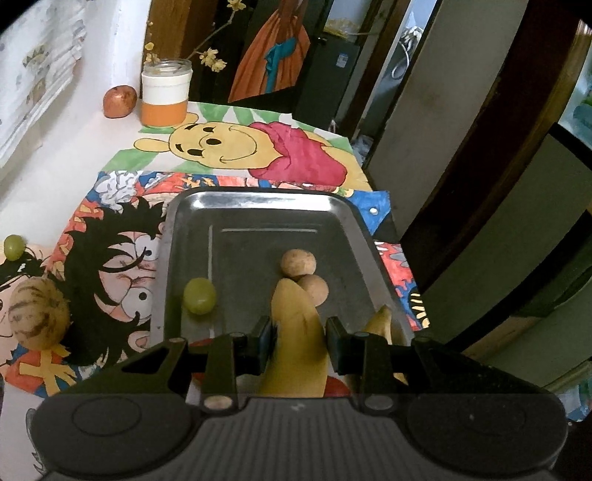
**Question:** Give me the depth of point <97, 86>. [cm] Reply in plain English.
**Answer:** Point <97, 86> lies at roughly 32.1cm from the camera.

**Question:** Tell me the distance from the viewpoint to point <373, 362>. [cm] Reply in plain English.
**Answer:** Point <373, 362> lies at roughly 8.2cm from the camera.

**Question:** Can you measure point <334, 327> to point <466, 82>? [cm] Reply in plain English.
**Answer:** Point <334, 327> and point <466, 82> are 119.2cm apart.

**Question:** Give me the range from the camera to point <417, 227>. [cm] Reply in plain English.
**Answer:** Along the camera's viewing axis, point <417, 227> is 100.2cm out.

